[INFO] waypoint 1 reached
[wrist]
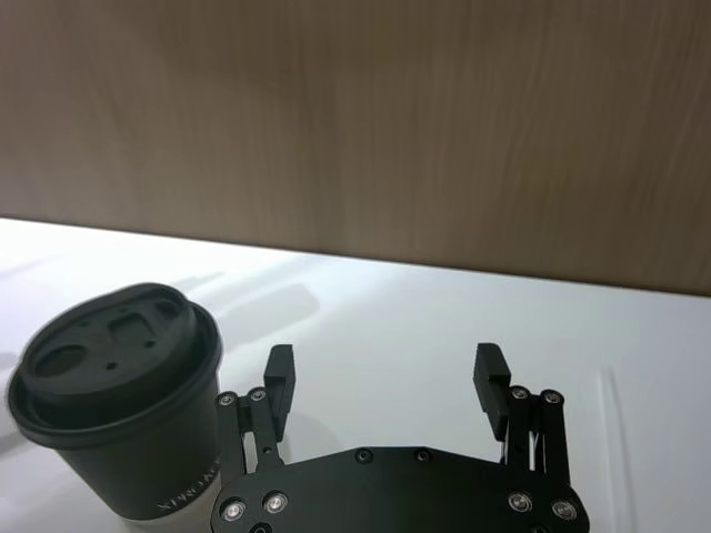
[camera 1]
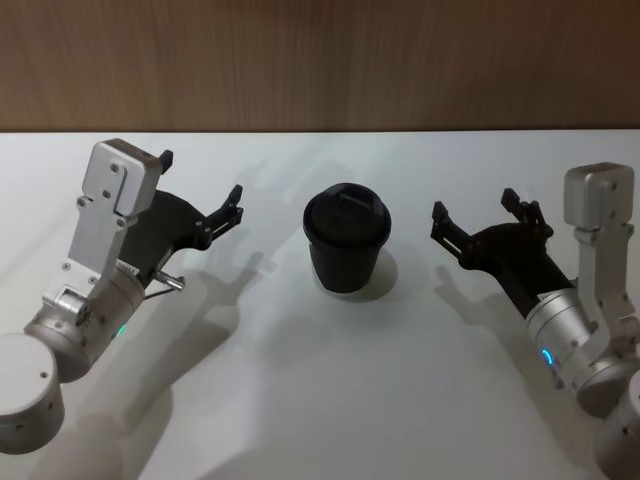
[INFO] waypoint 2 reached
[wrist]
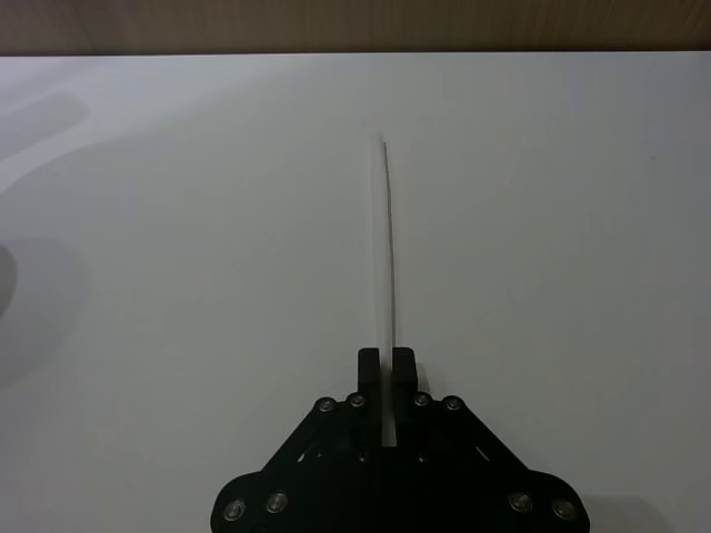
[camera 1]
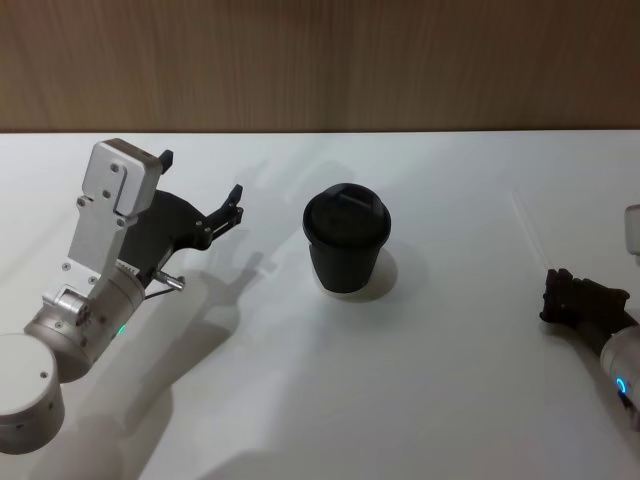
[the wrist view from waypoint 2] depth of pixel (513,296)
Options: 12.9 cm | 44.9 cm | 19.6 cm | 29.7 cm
19.6 cm
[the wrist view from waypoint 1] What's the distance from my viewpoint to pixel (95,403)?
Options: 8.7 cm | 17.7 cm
17.7 cm
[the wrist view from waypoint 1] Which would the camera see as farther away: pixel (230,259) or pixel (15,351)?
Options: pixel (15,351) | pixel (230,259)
pixel (230,259)
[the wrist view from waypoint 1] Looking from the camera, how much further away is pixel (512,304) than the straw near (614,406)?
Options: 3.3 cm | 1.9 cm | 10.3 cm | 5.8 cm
10.3 cm
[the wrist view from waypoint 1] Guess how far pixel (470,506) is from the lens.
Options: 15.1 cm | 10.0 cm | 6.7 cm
10.0 cm
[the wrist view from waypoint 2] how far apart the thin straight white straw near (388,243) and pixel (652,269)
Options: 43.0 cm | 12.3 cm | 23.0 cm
12.3 cm
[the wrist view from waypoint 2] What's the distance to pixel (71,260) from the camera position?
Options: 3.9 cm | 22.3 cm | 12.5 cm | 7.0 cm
22.3 cm
